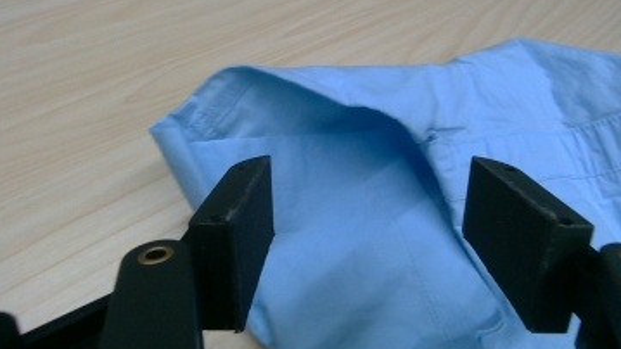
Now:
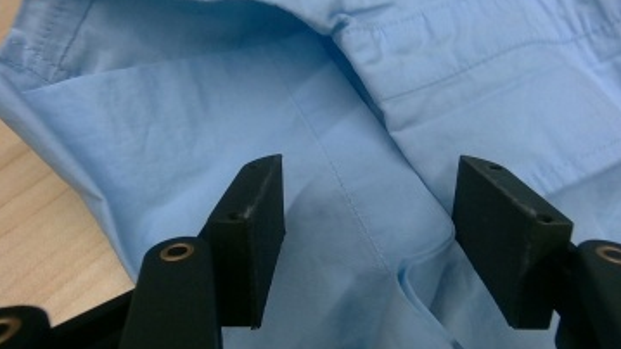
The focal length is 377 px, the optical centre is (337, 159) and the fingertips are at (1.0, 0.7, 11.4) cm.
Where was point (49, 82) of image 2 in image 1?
[203, 139]
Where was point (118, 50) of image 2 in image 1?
[257, 123]
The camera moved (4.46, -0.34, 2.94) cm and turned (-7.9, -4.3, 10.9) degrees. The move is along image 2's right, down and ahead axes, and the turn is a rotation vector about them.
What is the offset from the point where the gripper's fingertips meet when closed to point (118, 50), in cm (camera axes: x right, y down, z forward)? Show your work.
In image 1: (257, 123)
Lens distortion: small
Without the rotation = (257, 123) rotated by (7.9, 4.3, -10.9) degrees = (274, 84)
Parallax in x = 274 - 118 = 156 px
Pixels from centre = 274 - 337 = -63 px
Depth = (focal length × move right - pixels from centre × move ahead) / parallax = (377 × 4.46 - (-63) × 2.94) / 156 = (1681.42 - (-185.22)) / 156 = 1866.64 / 156 = 12.0 cm
Right of the camera = (x - centre x) × depth / focal length = (118 - 337) × 12.0 / 377 = -7.0 cm
Down from the camera = (y - centre y) × depth / focal length = (50 - 159) × 12.0 / 377 = -3.5 cm
Offset = (right, down, depth) - fingertips = (-7.0, -3.5, 12.0) - (1.0, 0.7, 11.4) = (-8.0, -4.2, 0.6) cm
Between the fingers? no
